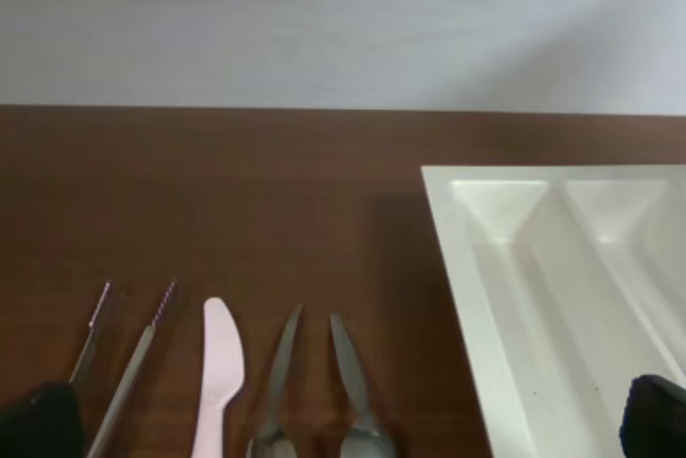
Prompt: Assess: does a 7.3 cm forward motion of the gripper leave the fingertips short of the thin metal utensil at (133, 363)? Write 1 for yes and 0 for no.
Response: 1

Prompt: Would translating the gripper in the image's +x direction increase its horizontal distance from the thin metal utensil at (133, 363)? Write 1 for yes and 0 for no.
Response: 1

